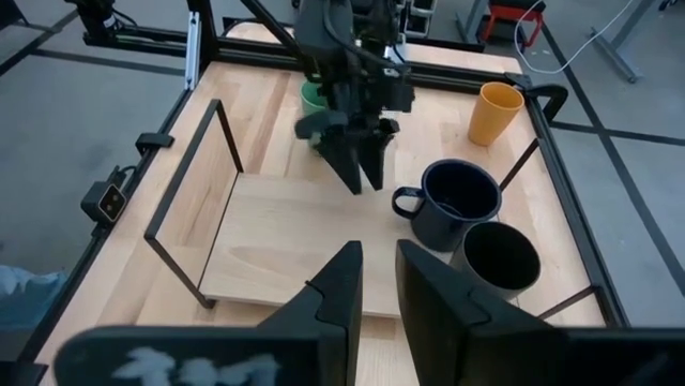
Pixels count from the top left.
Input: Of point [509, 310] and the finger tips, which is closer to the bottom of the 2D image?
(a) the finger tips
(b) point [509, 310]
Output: b
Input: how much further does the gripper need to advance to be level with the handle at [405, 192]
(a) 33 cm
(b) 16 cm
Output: a
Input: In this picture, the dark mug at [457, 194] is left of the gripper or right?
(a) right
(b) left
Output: a
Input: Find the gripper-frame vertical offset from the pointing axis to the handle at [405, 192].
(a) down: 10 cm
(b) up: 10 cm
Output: a
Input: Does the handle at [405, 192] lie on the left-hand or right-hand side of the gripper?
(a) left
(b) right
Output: b
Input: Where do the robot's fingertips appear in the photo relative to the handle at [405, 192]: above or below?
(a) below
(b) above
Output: a
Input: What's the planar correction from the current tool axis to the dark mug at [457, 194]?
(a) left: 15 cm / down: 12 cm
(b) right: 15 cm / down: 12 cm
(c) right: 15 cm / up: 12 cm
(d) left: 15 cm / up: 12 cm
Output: b
